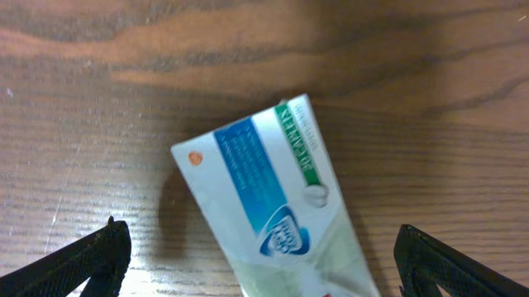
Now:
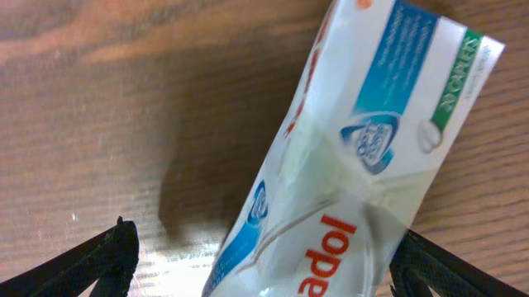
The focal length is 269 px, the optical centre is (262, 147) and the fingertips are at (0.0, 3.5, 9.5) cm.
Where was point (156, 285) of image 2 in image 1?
out of view
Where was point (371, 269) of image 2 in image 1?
out of view
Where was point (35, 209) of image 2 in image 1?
[15, 204]
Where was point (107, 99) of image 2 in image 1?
[125, 116]
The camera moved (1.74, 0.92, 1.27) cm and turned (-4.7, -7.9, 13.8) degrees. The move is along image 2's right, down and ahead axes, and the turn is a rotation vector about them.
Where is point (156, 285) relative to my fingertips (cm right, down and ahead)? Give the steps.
Match in image 1: out of view, so can't triangulate
Estimated depth ≈ 11.5 cm
Right of the camera = (x − centre x) × depth ÷ focal length = (156 − 262) × 11.5 ÷ 269 = -4.5 cm
Down from the camera = (y − centre y) × depth ÷ focal length = (285 − 147) × 11.5 ÷ 269 = 5.9 cm
From the fingertips = (right, down, depth) − fingertips = (-4.5, 5.9, 11.5) − (0.0, 3.5, 9.5) = (-4.5, 2.4, 2.0) cm
Between the fingers? no
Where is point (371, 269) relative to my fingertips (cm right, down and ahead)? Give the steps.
Match in image 1: out of view, so can't triangulate
Estimated depth ≈ 7.8 cm
Right of the camera = (x − centre x) × depth ÷ focal length = (371 − 262) × 7.8 ÷ 269 = 3.2 cm
Down from the camera = (y − centre y) × depth ÷ focal length = (269 − 147) × 7.8 ÷ 269 = 3.5 cm
From the fingertips = (right, down, depth) − fingertips = (3.2, 3.5, 7.8) − (0.0, 3.5, 9.5) = (3.2, 0.0, -1.7) cm
Between the fingers? maybe
